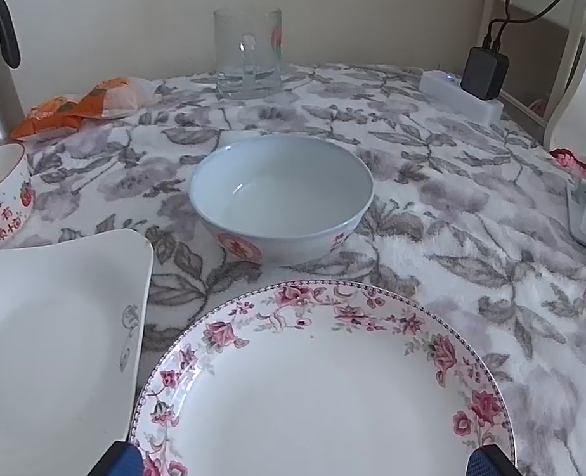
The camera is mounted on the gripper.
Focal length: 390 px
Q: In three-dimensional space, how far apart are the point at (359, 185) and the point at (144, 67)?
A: 0.476 meters.
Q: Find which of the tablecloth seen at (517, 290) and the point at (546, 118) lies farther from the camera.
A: The point at (546, 118).
